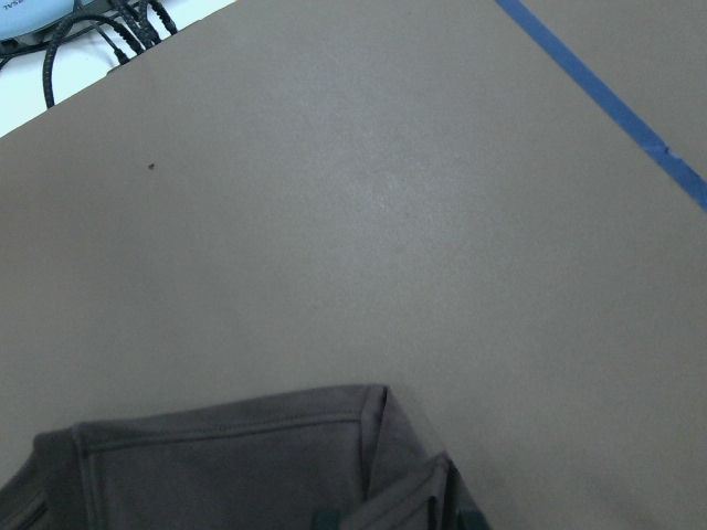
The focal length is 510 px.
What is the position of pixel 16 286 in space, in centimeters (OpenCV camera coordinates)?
(-17.8, 1.2, 26.7)

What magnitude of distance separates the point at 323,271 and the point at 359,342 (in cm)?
3.9

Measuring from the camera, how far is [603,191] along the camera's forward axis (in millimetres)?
236

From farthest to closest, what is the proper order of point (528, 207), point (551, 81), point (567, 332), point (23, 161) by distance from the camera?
point (23, 161) > point (551, 81) > point (528, 207) > point (567, 332)

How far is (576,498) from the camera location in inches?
7.62

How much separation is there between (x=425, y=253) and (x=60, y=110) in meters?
0.240

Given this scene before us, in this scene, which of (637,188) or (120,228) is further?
(120,228)

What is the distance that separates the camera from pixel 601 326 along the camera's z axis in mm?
214

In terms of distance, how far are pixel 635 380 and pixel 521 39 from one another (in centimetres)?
18.3

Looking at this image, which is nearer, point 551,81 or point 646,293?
point 646,293

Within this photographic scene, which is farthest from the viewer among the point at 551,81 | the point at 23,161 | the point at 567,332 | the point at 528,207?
the point at 23,161

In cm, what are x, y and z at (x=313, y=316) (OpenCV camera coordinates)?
(-1.9, 2.4, 23.5)

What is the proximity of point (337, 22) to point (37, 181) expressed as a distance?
0.196 metres

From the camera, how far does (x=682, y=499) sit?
18.8cm

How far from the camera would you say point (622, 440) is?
7.80 inches

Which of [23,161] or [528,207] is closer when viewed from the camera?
[528,207]

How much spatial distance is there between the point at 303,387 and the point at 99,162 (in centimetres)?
17.7

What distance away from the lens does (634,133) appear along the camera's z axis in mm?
243

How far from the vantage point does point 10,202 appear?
28.9 centimetres

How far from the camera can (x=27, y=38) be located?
46.1 cm

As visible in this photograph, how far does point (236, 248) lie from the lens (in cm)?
25.5

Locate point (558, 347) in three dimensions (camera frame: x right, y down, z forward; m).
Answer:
(0.085, 0.035, 0.214)

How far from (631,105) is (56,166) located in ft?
1.017
